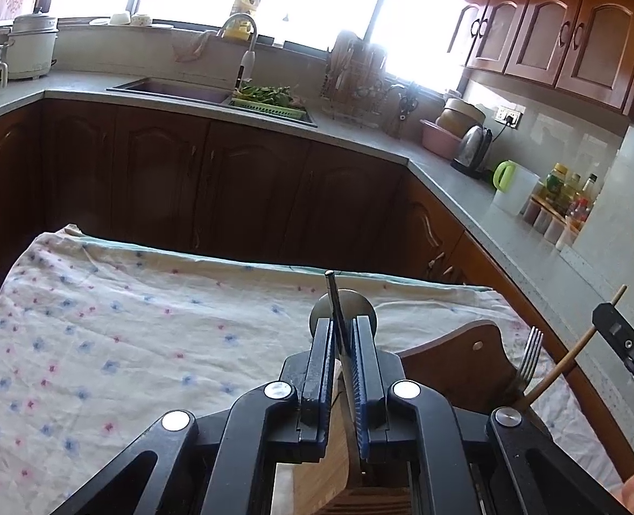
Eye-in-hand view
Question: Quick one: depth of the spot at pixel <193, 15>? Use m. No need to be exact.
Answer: 1.31 m

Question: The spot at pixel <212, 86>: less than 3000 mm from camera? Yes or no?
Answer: yes

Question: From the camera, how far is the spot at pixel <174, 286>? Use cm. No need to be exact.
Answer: 37 cm

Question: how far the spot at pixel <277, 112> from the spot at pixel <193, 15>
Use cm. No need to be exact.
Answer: 92 cm

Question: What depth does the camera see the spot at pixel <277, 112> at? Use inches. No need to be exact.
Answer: 44 in

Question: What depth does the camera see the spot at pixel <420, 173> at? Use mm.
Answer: 1044 mm

